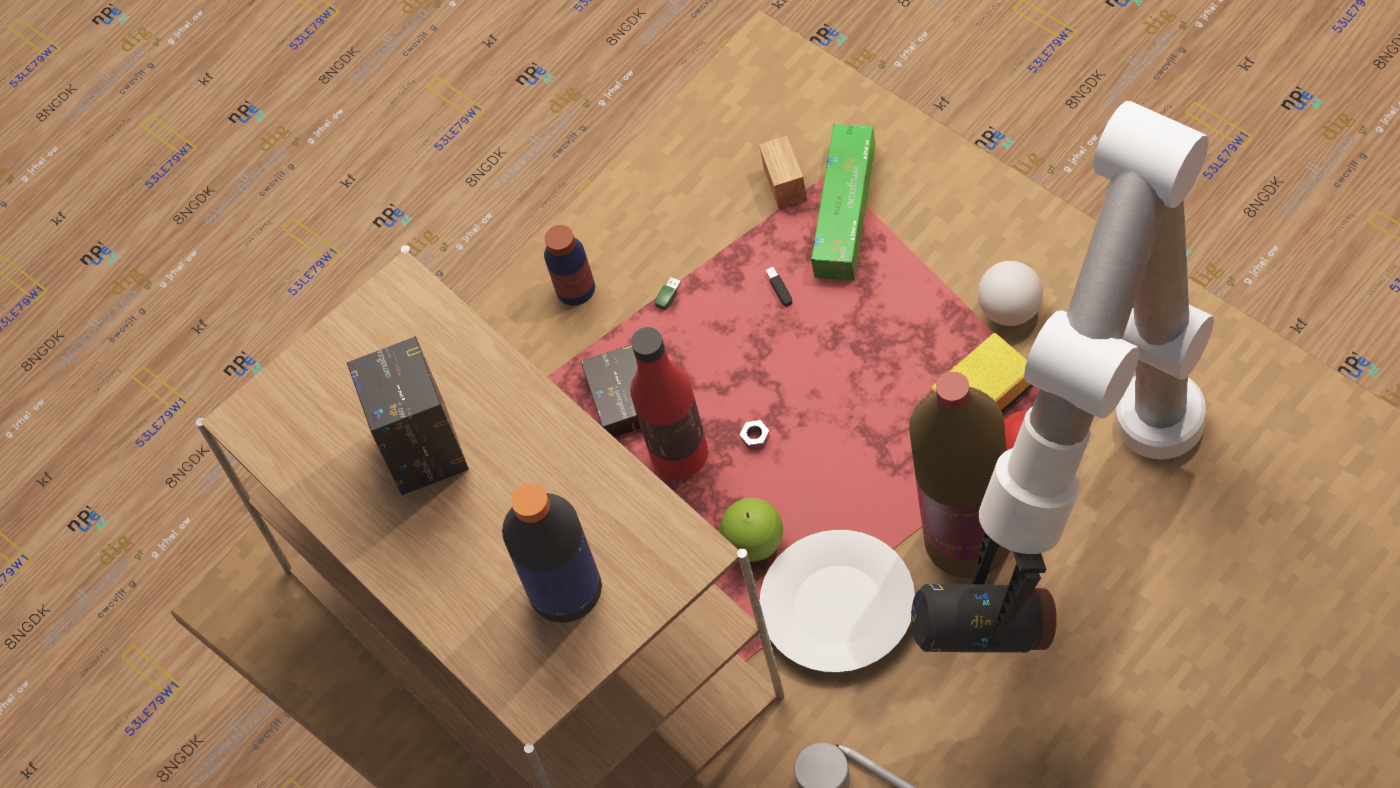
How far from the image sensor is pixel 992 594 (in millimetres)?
2562

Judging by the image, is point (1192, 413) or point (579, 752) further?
point (1192, 413)

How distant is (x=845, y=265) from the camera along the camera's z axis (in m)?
2.934

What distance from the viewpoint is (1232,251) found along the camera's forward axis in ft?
12.005

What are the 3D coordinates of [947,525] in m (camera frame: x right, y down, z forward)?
(0.235, 0.125, 2.683)

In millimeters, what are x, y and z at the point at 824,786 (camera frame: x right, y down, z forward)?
(117, 370, 2661)

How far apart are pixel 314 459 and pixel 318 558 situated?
0.162 m

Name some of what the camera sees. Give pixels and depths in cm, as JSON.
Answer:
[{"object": "bottle", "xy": [666, 409], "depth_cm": 274.9}]

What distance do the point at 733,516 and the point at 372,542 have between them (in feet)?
1.374

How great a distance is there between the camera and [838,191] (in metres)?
2.971

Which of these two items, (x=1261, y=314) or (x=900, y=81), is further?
(x=900, y=81)

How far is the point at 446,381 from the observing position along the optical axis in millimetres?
2589

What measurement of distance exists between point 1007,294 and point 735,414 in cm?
30.4

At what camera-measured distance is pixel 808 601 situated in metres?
2.783

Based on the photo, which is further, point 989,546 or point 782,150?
point 782,150

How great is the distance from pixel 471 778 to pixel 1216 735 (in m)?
0.717

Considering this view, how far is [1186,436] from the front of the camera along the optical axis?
278.6 cm

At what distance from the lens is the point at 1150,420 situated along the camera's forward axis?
278.4cm
